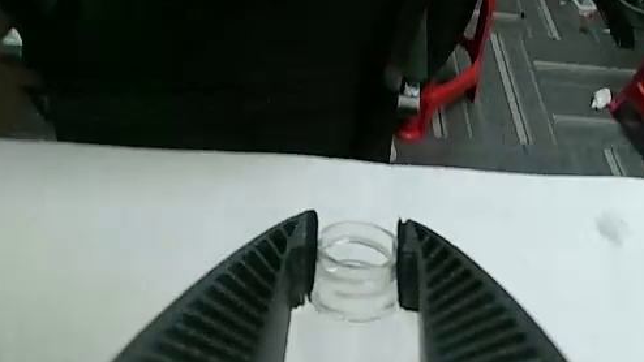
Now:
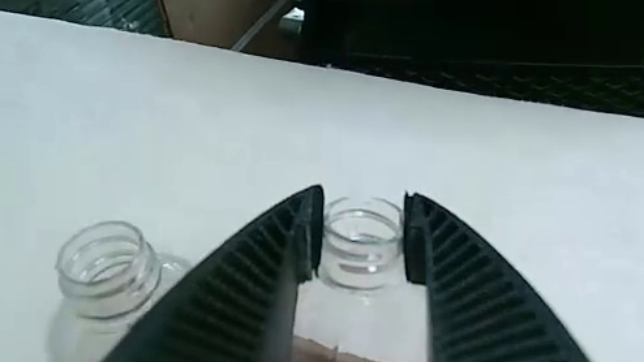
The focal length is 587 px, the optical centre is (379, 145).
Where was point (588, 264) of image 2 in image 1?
[241, 227]
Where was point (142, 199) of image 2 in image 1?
out of view
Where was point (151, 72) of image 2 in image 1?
out of view
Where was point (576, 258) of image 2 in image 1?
[234, 224]
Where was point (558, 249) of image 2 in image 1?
[223, 219]
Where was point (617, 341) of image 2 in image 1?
hidden
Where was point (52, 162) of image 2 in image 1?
out of view
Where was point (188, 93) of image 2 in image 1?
out of view
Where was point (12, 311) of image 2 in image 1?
out of view
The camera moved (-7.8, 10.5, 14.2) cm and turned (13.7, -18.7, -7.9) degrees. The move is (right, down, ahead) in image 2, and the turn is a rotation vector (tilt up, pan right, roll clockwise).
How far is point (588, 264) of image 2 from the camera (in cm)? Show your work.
Match in image 1: (241, 227)
Lens distortion: small
Without the rotation = (241, 227) rotated by (-13.7, 18.7, 7.9) degrees = (413, 367)
Disparity in x = 413 − 588 = -175 px
Pixels from centre = 413 − 379 = 34 px
Depth = (focal length × move right − pixels from centre × move ahead) / disparity = (587 × (-7.8) − 34 × 14.2) / (-175) = (-4578.6 − 482.8) / (-175) = -5061.4 / (-175) = 28.9 cm
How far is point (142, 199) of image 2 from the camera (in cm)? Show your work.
Match in image 1: out of view, so can't triangulate
Depth by eye ≈ 31.2 cm
